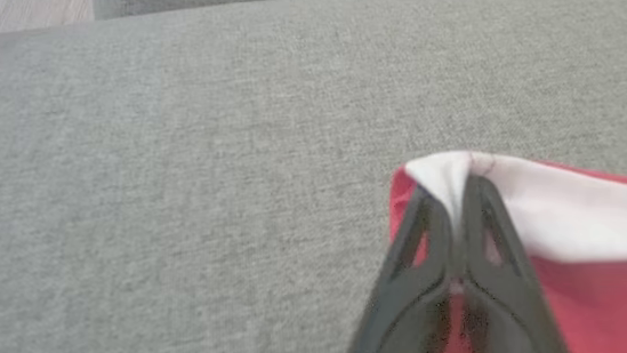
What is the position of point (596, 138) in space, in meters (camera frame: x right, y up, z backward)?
(0.077, 0.010, -0.140)

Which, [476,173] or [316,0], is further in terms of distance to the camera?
[316,0]

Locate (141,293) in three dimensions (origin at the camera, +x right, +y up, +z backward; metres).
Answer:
(-0.035, -0.024, -0.129)

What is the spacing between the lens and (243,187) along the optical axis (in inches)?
5.75

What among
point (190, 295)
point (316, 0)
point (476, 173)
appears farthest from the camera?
point (316, 0)

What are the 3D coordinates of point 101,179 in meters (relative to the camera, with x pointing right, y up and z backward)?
(-0.052, 0.000, -0.156)

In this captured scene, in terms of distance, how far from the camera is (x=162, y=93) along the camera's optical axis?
18.1cm

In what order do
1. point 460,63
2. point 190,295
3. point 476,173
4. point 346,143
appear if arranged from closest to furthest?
point 476,173
point 190,295
point 346,143
point 460,63

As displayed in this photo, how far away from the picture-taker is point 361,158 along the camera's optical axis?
0.15 metres

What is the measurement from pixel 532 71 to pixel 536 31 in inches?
1.08

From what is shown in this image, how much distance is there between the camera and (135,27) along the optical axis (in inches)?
8.50

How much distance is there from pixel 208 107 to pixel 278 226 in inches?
2.07

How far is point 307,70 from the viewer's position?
18.1 cm

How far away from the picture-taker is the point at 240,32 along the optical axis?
20.6 centimetres

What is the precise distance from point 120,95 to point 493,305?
5.62 inches

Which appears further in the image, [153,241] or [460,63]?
[460,63]

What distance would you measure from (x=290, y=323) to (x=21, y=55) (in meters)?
0.15

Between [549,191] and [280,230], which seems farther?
[280,230]

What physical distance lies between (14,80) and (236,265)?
0.11 metres

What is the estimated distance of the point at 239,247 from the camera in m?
0.13

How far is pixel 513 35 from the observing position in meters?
0.18

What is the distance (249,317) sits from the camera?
0.396ft

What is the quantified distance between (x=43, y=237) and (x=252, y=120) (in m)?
0.06
